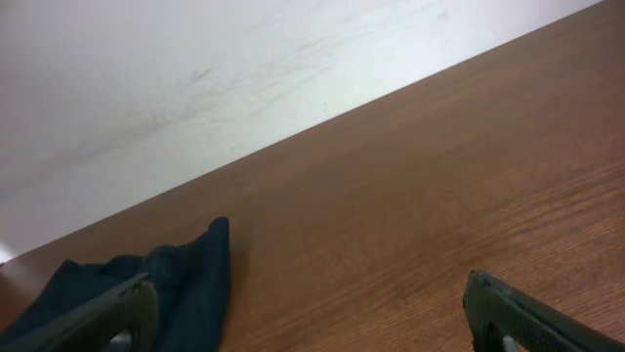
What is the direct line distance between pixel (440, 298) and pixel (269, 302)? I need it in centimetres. It comes to 15.8 cm.
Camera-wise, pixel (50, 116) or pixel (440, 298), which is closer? pixel (440, 298)
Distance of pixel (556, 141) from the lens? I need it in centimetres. Depth: 35.1 cm.
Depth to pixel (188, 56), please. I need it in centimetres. Maybe 52.2 cm.
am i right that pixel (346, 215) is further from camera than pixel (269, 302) Yes.
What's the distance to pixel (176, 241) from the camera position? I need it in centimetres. About 46.0 cm.
